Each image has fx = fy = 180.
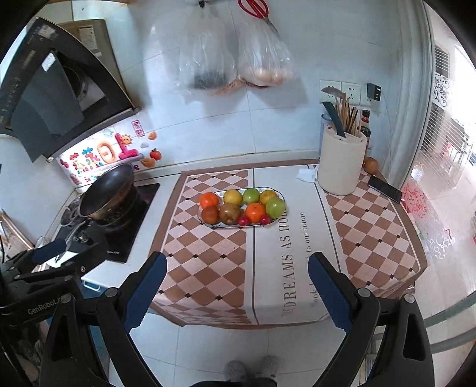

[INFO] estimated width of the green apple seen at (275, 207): 5.9cm
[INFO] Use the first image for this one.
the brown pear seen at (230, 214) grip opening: 5.9cm
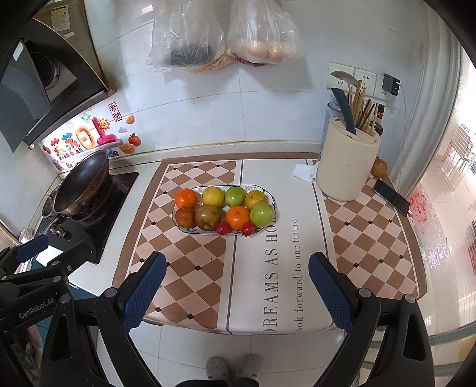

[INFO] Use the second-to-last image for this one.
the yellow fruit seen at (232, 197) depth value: 55.4cm
